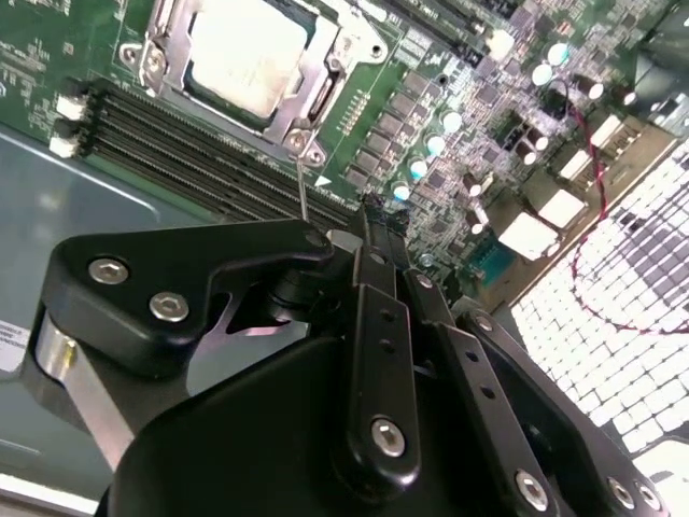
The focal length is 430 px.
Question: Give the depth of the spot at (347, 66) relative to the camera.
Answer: about 0.183m

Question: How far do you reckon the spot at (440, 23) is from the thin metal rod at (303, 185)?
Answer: about 0.095m

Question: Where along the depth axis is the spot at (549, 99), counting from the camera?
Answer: about 0.190m

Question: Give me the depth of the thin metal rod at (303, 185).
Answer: about 0.217m

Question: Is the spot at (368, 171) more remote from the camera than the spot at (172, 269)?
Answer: yes

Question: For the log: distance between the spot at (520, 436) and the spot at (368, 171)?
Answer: about 0.156m

